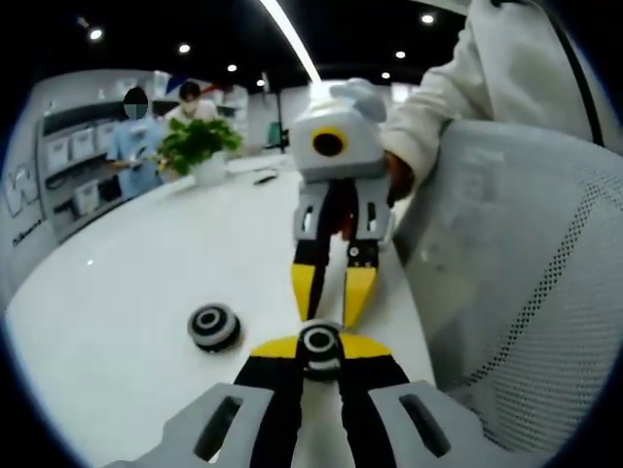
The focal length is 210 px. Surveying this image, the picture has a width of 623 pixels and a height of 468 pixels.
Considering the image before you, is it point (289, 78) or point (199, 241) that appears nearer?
point (199, 241)

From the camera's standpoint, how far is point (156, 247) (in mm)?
285

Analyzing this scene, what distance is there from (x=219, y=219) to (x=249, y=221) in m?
0.08

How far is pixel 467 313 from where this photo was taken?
12.9cm

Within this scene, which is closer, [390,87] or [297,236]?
[297,236]

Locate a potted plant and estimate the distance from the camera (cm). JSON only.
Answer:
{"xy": [200, 146], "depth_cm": 62.2}

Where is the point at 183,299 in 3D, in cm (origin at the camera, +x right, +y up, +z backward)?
(-13.9, -6.4, -17.8)

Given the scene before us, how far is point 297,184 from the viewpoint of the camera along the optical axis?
58.9 centimetres

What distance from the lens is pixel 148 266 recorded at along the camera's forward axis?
232 millimetres

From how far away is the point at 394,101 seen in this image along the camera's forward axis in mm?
3857

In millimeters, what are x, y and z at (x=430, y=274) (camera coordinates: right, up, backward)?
(124, -39, -198)

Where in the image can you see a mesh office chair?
[526, 274]

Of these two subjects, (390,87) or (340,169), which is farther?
(390,87)

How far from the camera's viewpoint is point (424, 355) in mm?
119

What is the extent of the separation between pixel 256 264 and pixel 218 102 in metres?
3.81

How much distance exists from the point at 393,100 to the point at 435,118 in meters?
5.05

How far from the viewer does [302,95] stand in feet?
13.20

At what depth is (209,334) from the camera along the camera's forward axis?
0.12m

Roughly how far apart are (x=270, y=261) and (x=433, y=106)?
30.9cm
